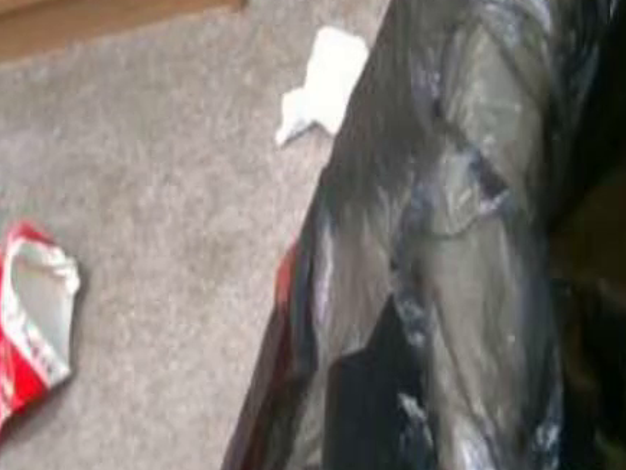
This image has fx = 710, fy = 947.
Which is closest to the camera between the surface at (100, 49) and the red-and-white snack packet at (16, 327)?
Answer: red-and-white snack packet at (16, 327)
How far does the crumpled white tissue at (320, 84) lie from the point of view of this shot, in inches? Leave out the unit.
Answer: 27.7
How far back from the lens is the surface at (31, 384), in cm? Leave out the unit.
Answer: 59.1
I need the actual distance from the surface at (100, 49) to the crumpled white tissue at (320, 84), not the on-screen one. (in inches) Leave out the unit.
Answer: 11.8
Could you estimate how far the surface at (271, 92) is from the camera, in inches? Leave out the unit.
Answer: 29.5
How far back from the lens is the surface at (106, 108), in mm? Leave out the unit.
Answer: 805
